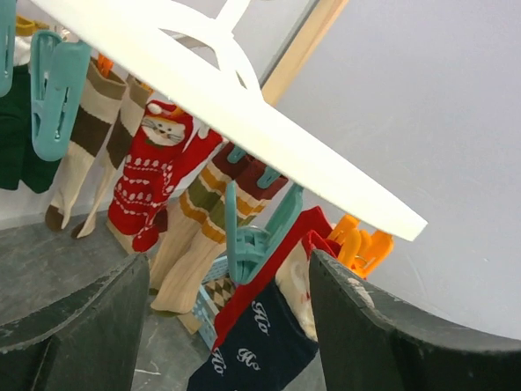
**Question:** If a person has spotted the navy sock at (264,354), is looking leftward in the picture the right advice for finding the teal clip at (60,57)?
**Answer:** yes

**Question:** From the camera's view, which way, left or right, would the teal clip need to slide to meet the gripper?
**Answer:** right

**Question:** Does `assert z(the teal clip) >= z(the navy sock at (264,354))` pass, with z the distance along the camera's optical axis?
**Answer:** no

